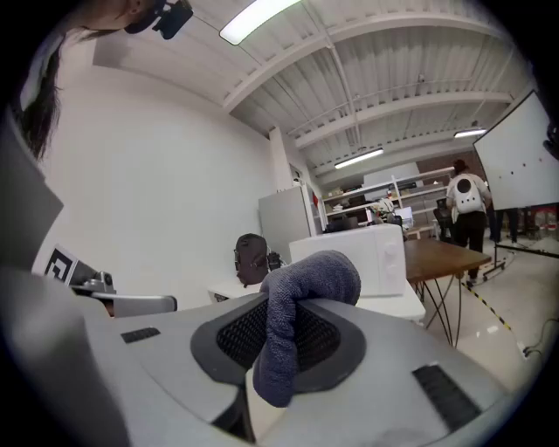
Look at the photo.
The microwave or the surface at <221, 235>, which one's closer? Answer in a sentence.
The surface at <221, 235> and the microwave differ in depth, and the closer of them is the microwave.
Need depth of the surface at <281, 207> from the camera. Report lengths in feet. Answer in a sentence.
Seen from the camera, the surface at <281, 207> lies at a depth of 4.2ft.
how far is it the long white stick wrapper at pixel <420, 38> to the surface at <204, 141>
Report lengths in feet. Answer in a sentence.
No long white stick wrapper in view, so I can't say.
